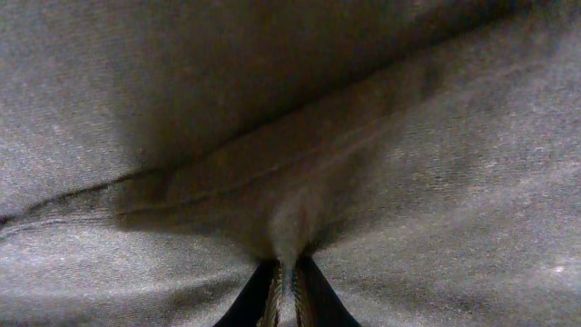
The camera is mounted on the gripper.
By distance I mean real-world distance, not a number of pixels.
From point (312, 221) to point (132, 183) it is 5.1 cm.
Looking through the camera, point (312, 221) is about 8.7 cm away.
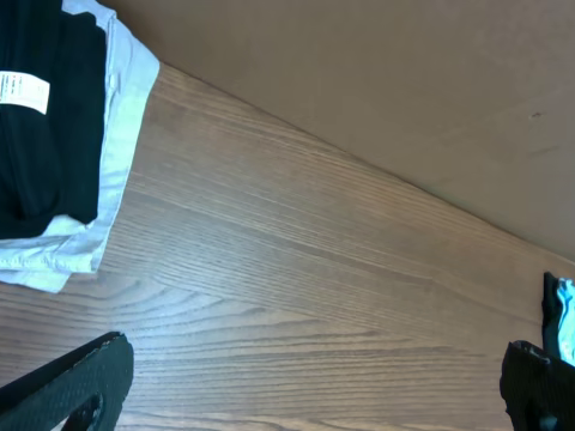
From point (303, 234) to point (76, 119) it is 30.0 cm.
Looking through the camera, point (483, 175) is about 58.7 cm away.
